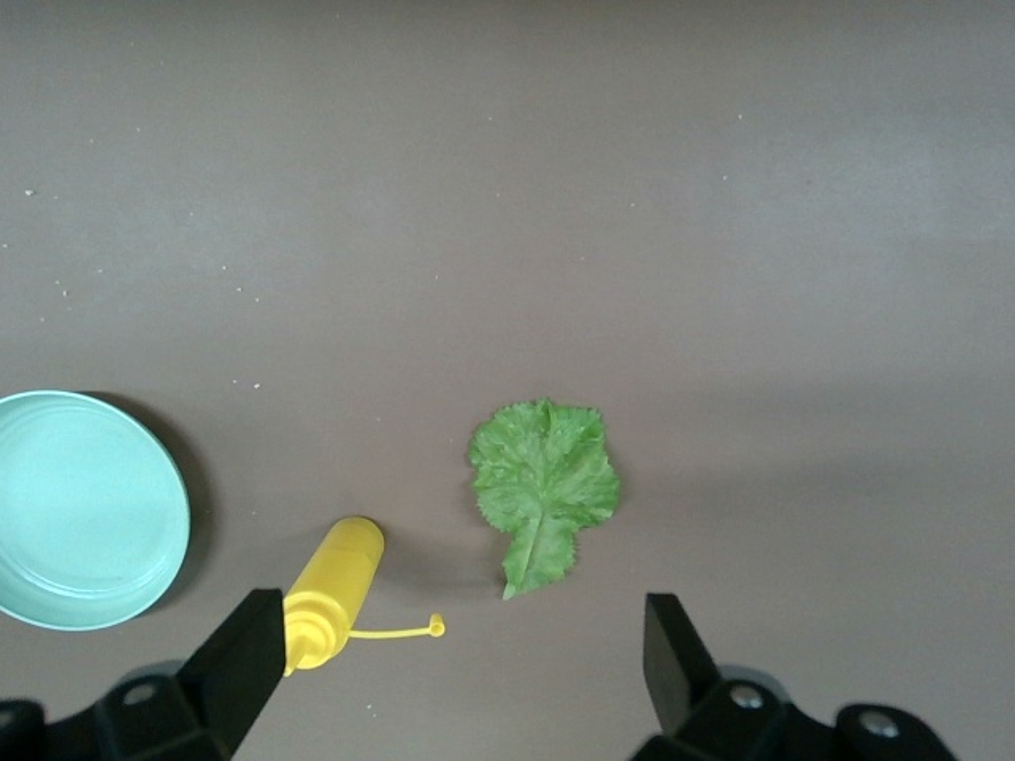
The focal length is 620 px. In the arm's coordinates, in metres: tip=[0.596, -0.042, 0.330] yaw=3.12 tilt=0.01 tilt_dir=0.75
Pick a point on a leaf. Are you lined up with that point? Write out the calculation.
Leaf: pixel (547, 484)
Spot straight below the gripper: (496, 406)
Offset right in the image: about 0.040 m
Offset up in the image: about -0.063 m
Image right, in the arm's axes = (cos(yaw), sin(yaw)) = (cos(3.12), sin(3.12)) = (-1.000, 0.022)
Image up, in the arm's axes = (-sin(yaw), cos(yaw)) = (-0.022, -1.000)
Move = offset right * image right + offset up * image up = 0.040 * (-1.000, 0.022) + (-0.063) * (-0.022, -1.000) = (-0.039, 0.064) m
Goal = tip + move = (0.596, -0.042) + (-0.039, 0.064) = (0.557, 0.022) m
Distance to move = sqrt((-0.039)^2 + 0.064^2) = 0.075 m
Lined up (within 0.02 m)? 0.075 >= 0.02, so no
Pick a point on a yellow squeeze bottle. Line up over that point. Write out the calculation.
Yellow squeeze bottle: pixel (322, 603)
Spot straight below the gripper: (496, 406)
Offset right in the image: about -0.106 m
Offset up in the image: about -0.100 m
Image right, in the arm's axes = (cos(yaw), sin(yaw)) = (cos(3.12), sin(3.12)) = (-1.000, 0.022)
Image up, in the arm's axes = (-sin(yaw), cos(yaw)) = (-0.022, -1.000)
Move = offset right * image right + offset up * image up = -0.106 * (-1.000, 0.022) + (-0.100) * (-0.022, -1.000) = (0.108, 0.098) m
Goal = tip + move = (0.596, -0.042) + (0.108, 0.098) = (0.704, 0.056) m
Distance to move = sqrt(0.108^2 + 0.098^2) = 0.146 m
Already lined up (within 0.02 m)? 0.146 >= 0.02, so no
